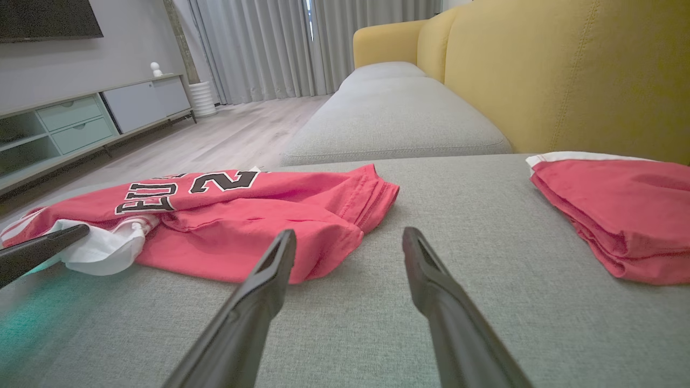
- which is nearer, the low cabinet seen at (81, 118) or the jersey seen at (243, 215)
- The jersey
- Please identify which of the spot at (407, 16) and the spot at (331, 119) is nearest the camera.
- The spot at (331, 119)
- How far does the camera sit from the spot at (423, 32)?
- 201.7cm
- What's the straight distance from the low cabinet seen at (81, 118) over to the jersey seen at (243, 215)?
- 234.9cm
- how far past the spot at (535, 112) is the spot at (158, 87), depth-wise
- 180.7cm
